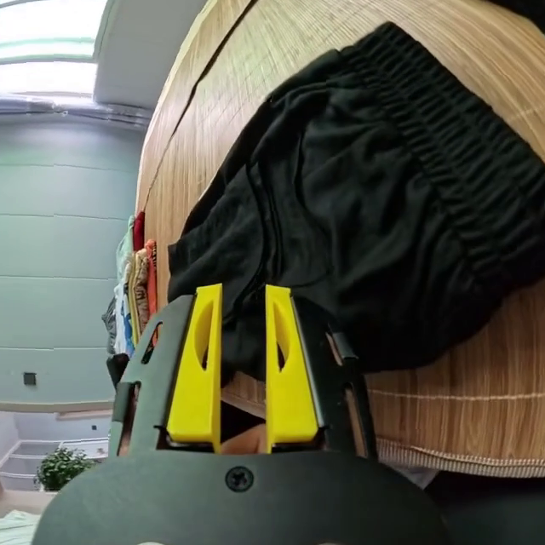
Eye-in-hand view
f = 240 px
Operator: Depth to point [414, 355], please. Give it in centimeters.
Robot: 10.9
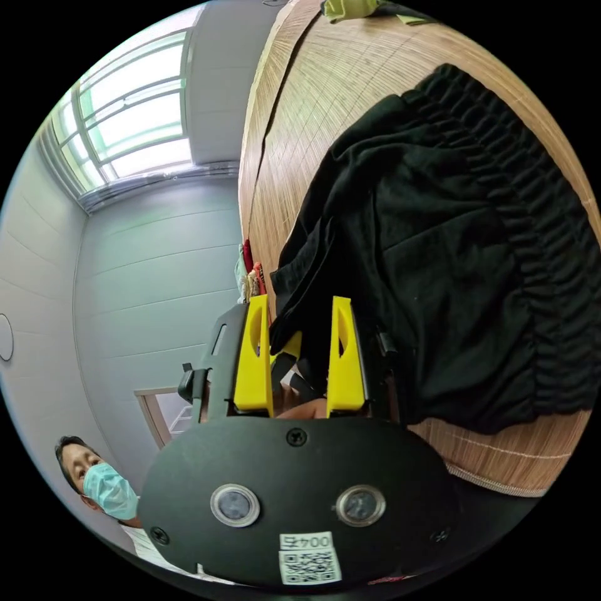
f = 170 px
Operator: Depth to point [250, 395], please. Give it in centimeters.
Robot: 6.2
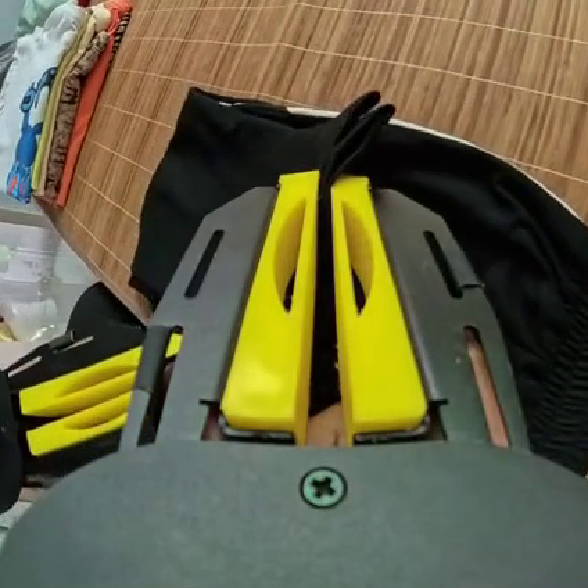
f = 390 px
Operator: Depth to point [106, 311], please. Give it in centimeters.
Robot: 59.4
